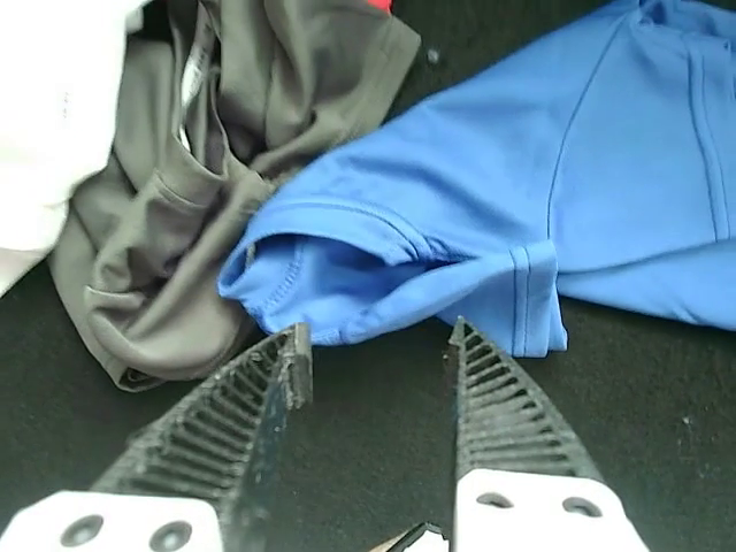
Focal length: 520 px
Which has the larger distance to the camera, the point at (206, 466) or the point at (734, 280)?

The point at (734, 280)

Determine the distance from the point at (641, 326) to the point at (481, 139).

12.3 cm

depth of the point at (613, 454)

27.6 cm

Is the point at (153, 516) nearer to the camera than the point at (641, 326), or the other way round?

The point at (153, 516)

